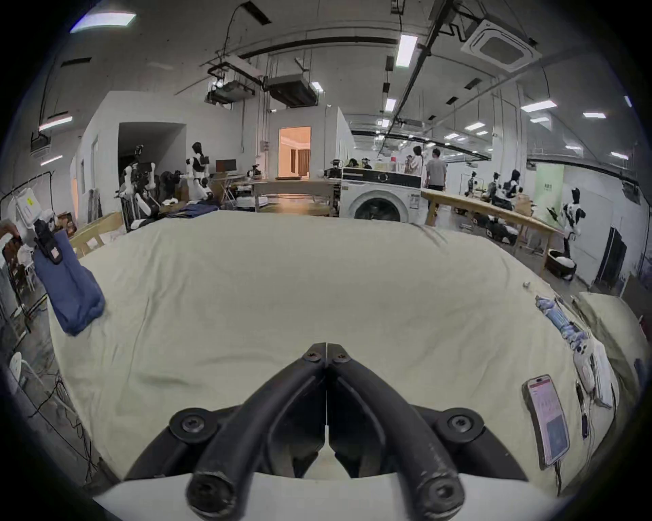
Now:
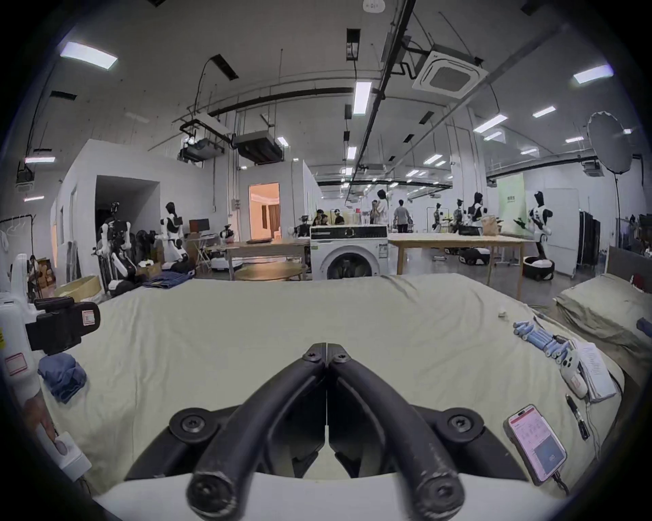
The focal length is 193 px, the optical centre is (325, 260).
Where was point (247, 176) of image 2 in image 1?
[278, 118]
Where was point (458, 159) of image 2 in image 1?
[501, 132]
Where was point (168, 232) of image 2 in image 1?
[194, 171]
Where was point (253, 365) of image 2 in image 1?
[274, 282]
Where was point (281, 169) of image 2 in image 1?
[314, 114]
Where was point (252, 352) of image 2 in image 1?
[274, 271]
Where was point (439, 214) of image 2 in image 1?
[473, 183]
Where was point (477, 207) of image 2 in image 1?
[513, 184]
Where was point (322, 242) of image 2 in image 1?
[353, 183]
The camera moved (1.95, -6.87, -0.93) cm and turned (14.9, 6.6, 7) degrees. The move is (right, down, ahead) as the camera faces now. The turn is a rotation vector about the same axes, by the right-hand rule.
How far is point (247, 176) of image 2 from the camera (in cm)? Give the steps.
Match in image 1: (278, 118)
Lens distortion: too large to triangulate
Estimated depth: about 593.8 cm
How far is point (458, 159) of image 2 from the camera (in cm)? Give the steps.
Match in image 1: (501, 132)
Lens distortion: too large to triangulate
Estimated depth: about 483.9 cm
